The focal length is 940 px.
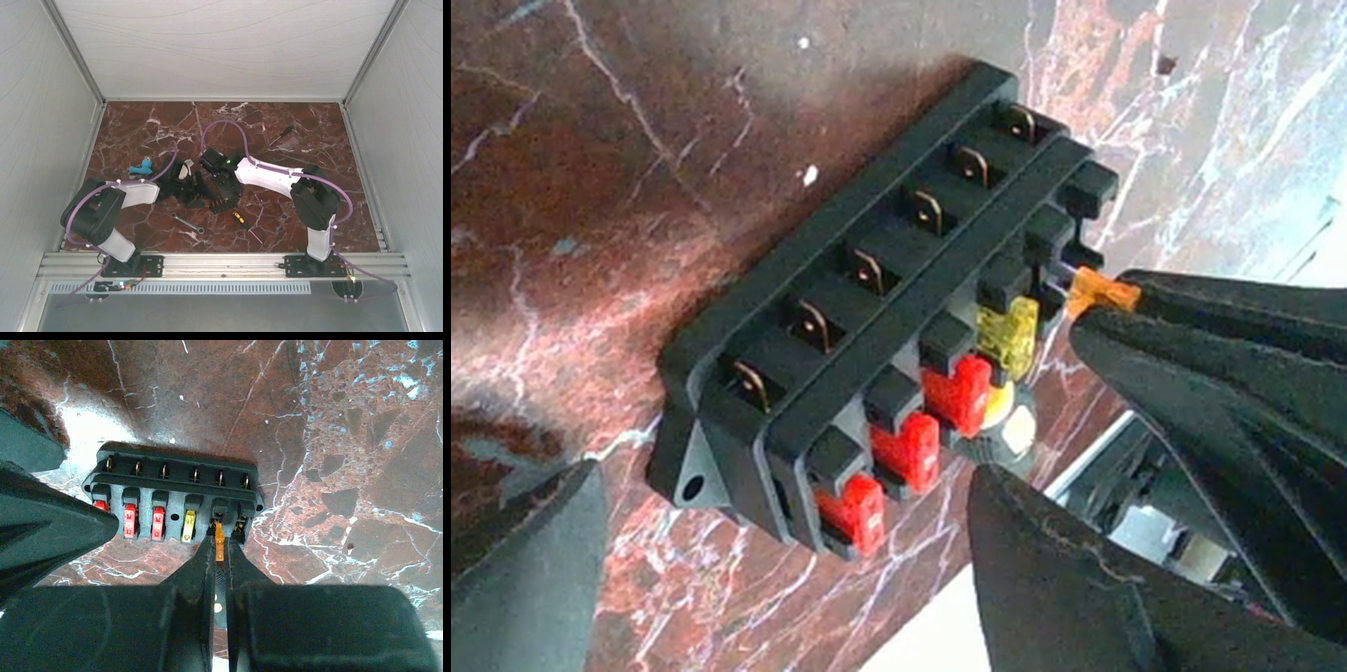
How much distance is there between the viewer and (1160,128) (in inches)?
11.94

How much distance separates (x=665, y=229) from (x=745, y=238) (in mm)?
19

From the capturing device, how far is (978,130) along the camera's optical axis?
0.609ft

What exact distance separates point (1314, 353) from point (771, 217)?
9.0 centimetres

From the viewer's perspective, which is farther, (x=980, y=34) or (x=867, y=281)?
(x=980, y=34)

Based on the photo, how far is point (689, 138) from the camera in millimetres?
132

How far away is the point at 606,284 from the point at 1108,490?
1.287 ft

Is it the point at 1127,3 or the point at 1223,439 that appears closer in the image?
the point at 1223,439

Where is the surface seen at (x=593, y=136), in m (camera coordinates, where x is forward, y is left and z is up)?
(0.117, 0.039, 0.026)

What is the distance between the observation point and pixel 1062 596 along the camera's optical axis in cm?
9.6

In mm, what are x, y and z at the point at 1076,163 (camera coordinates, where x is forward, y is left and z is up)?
(186, -34, 33)

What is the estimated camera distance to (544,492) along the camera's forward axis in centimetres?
12.9

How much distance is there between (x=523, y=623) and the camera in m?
0.097

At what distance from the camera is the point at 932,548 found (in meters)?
0.321

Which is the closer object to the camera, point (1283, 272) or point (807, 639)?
point (807, 639)

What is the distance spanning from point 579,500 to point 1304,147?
47.1 centimetres

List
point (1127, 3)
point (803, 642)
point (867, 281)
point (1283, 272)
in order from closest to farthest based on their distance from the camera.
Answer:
point (867, 281) < point (1127, 3) < point (803, 642) < point (1283, 272)

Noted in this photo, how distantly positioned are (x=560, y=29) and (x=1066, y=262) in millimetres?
110

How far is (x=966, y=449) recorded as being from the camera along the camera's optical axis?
0.248 metres

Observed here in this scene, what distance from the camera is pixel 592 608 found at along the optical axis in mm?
131

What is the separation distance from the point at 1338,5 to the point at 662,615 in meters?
0.378

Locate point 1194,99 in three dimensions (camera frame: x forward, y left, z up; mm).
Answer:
(317, -94, 76)

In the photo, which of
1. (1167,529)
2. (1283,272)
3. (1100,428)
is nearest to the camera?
(1100,428)
